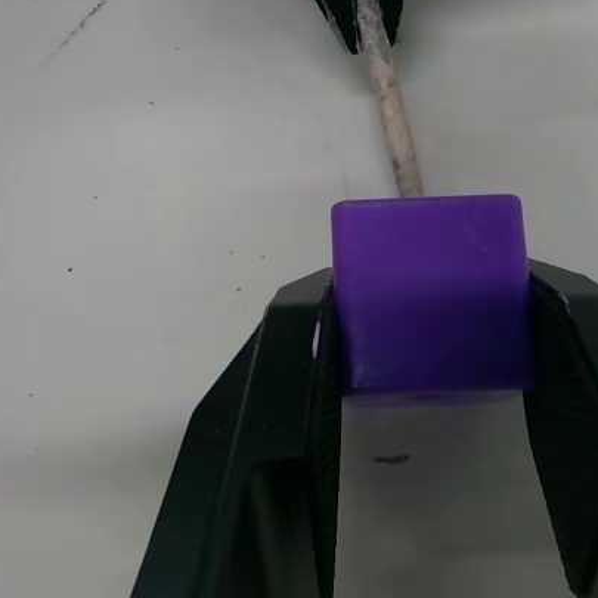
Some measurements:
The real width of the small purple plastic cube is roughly 26 millimetres.
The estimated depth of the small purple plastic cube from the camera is 79 millimetres.
